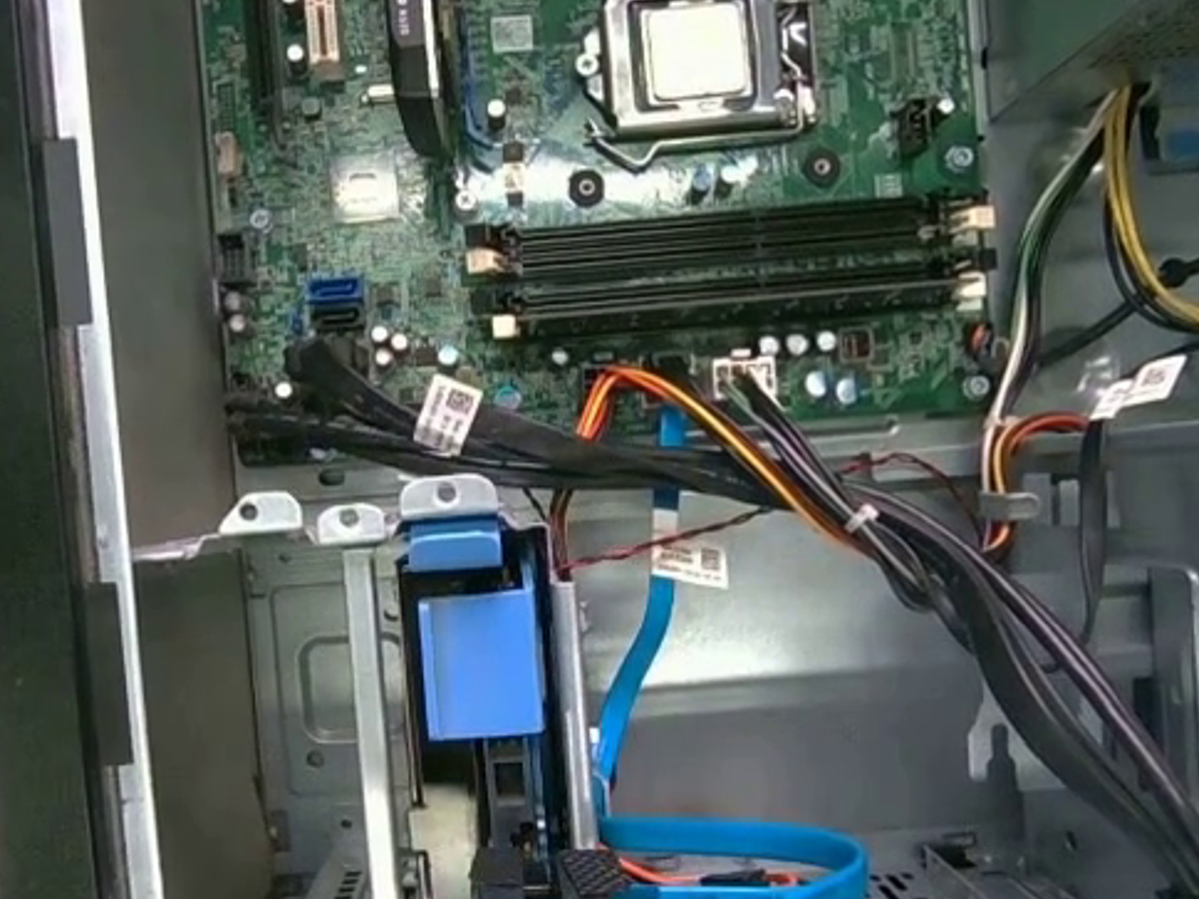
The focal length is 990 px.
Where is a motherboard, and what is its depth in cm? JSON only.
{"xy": [536, 147], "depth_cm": 31.5}
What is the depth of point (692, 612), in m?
0.336
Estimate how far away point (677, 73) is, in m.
0.308
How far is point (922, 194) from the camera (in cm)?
31.1
